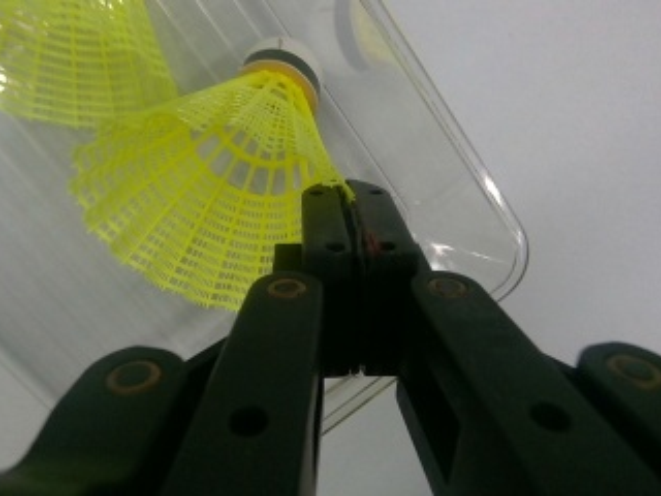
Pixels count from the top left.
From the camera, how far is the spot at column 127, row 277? approximately 6.3 in
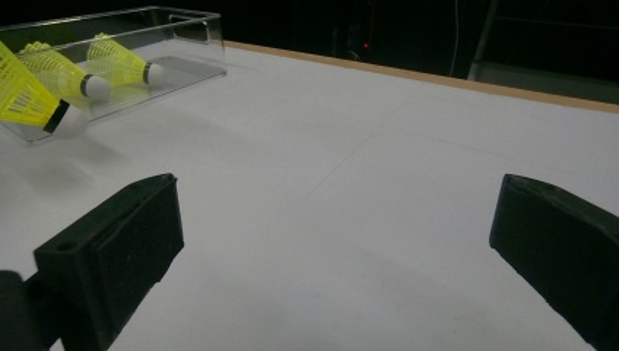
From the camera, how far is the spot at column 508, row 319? approximately 6.0 in
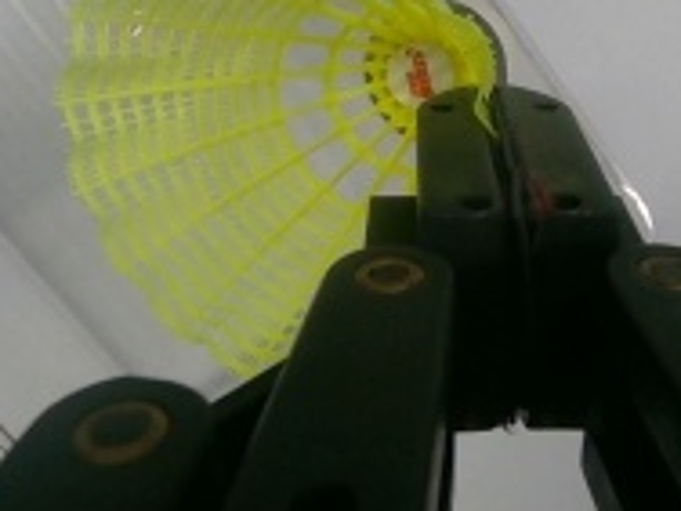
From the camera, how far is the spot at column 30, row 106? approximately 10.0 in
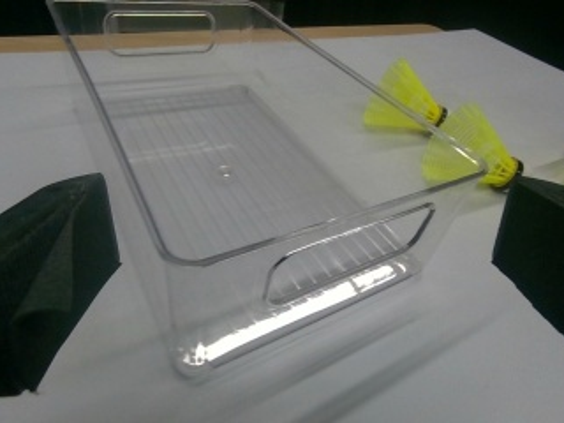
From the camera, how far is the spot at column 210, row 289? approximately 5.0 in
